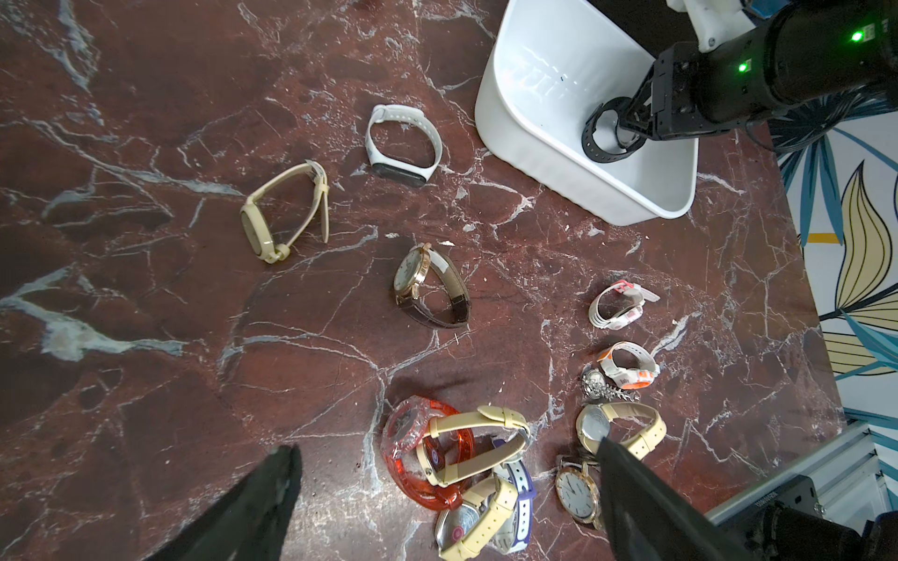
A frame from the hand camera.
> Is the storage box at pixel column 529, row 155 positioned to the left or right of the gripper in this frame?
right
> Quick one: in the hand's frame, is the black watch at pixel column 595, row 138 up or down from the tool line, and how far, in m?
up by 0.060 m
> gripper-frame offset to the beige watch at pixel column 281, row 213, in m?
left by 0.124 m; up by 0.023 m; forward by 0.168 m
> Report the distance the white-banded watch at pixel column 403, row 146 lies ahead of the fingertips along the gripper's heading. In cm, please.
roughly 23.9 cm
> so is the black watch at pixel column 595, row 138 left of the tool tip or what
no
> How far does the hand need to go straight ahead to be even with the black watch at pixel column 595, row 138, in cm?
roughly 33.2 cm
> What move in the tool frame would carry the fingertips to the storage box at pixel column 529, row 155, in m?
right by 0.074 m; up by 0.053 m; forward by 0.241 m
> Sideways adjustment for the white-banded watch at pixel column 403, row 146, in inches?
left by 1.6 in
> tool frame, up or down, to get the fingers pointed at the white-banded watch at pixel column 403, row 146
up
